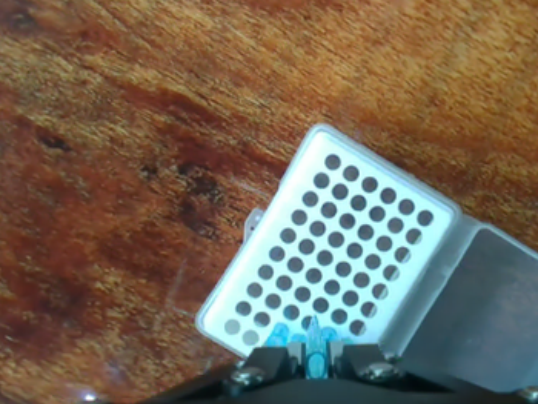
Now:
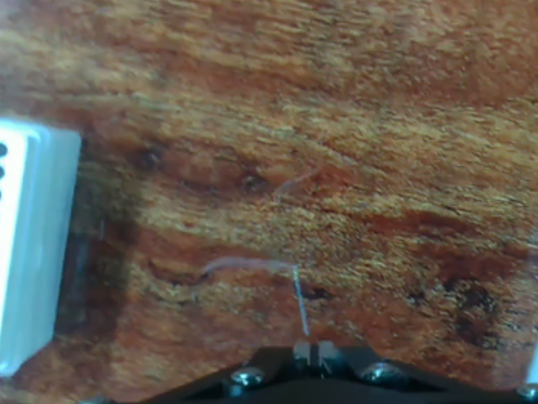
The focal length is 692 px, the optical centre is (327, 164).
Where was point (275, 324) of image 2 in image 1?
[10, 161]
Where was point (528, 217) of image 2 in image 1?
[272, 124]
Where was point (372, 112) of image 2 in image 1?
out of view
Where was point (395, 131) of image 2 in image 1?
[170, 9]
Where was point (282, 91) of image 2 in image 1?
out of view
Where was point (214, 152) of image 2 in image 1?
out of view
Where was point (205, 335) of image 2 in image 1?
out of view
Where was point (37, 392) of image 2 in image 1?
out of view
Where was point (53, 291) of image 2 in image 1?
out of view
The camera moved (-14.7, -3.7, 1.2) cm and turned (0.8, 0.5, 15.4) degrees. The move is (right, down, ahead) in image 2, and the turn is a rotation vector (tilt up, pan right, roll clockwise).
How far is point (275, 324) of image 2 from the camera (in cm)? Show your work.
Same point in image 1: (10, 161)
Lens distortion: small
Corrected for the turn = (10, 161) rotated by (-0.8, -0.5, -15.4) degrees = (14, 256)
Disparity in x = 14 − 275 = -261 px
Pixels from centre = 14 − 327 = -313 px
Depth = (focal length × move right − pixels from centre × move ahead) ÷ disparity = (692 × (-14.7) − (-313) × 1.2) ÷ (-261) = (-10172.4 − (-375.6)) ÷ (-261) = -9796.8 ÷ (-261) = 37.5 cm
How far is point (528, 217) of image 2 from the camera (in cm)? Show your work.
Same point in image 1: (272, 124)
Lens distortion: small
Corrected for the turn = (272, 124) rotated by (-0.8, -0.5, -15.4) degrees = (259, 150)
Disparity in x = 259 − 528 = -269 px
Pixels from centre = 259 − 327 = -68 px
Depth = (focal length × move right − pixels from centre × move ahead) ÷ disparity = (692 × (-14.7) − (-68) × 1.2) ÷ (-269) = (-10172.4 − (-81.6)) ÷ (-269) = -10090.8 ÷ (-269) = 37.5 cm
